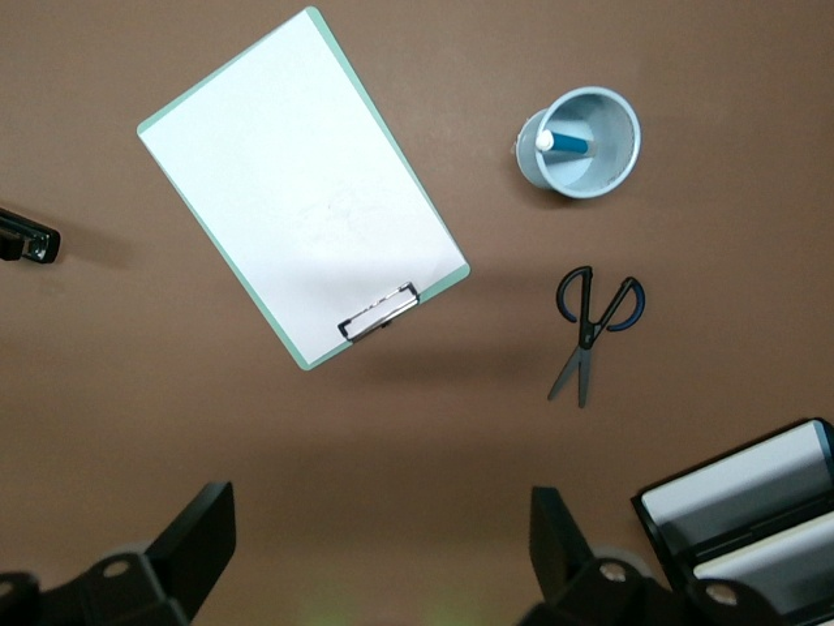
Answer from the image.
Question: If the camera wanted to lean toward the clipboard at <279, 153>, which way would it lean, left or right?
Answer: Left

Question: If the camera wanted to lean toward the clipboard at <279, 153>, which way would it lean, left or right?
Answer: Left

